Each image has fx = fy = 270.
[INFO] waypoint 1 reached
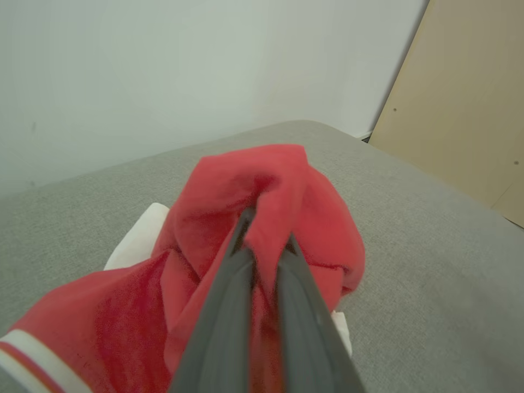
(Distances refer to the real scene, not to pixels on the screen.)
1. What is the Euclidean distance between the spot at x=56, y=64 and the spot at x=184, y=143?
10.5 inches
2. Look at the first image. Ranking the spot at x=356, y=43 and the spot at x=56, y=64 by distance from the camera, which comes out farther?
the spot at x=356, y=43
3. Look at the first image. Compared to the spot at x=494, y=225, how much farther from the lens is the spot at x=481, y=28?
17.7 inches
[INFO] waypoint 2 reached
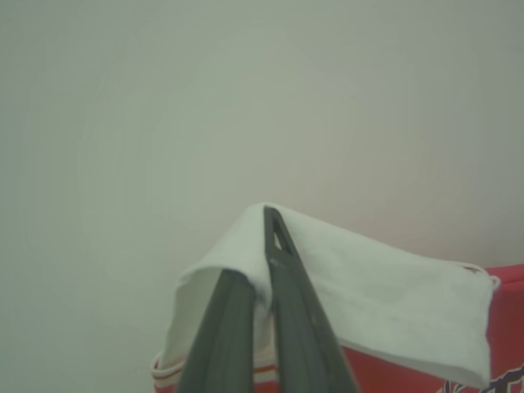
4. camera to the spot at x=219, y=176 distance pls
9.5 inches
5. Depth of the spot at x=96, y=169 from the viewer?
7.9 inches
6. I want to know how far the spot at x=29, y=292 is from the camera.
7.6 inches
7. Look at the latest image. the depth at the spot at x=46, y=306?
7.8 inches
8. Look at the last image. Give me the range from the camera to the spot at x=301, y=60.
10.0 inches
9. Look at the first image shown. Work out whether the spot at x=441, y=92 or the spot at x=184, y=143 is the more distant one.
the spot at x=441, y=92
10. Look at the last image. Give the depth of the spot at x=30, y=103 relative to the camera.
7.6 inches
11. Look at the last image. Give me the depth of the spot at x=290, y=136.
10.3 inches
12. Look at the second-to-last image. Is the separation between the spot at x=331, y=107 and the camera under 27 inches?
no
